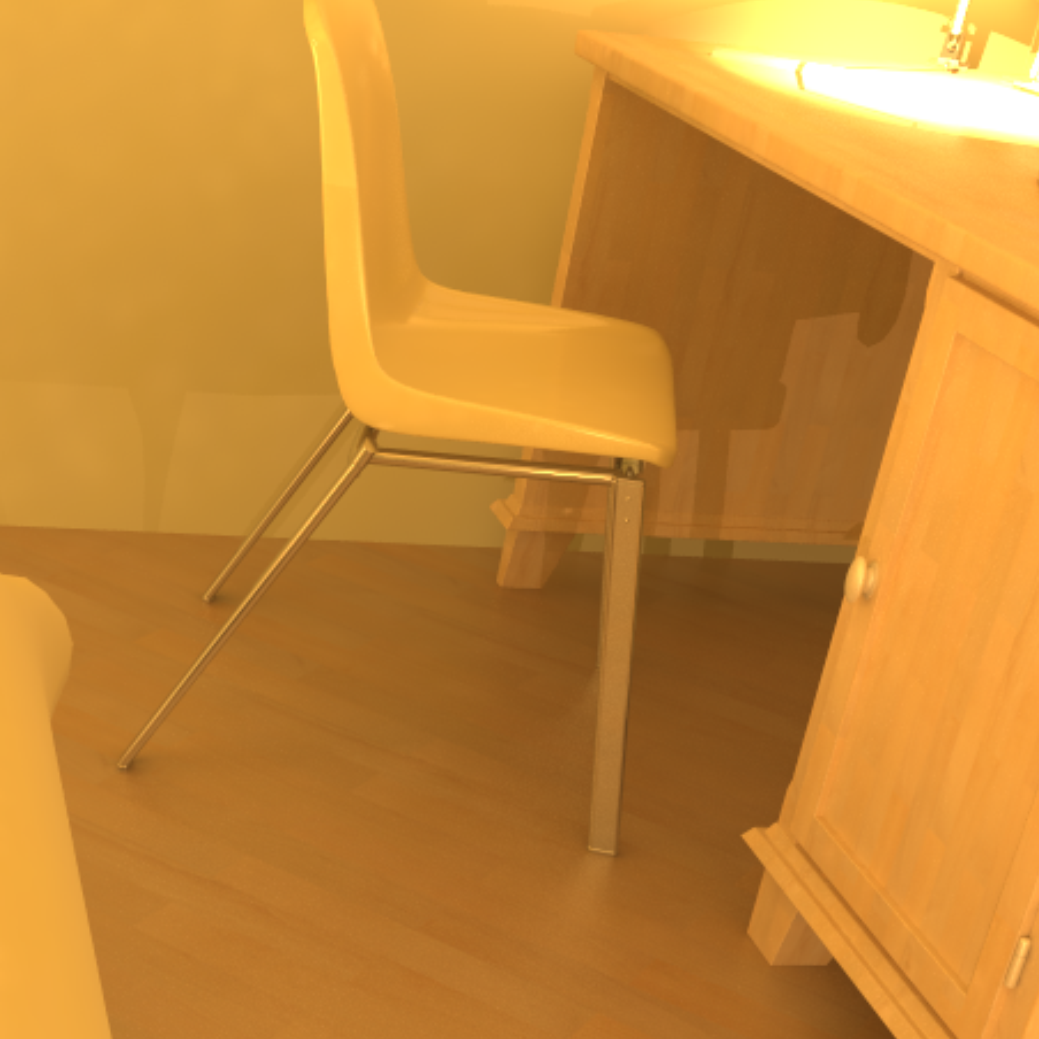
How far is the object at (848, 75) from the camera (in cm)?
238.7
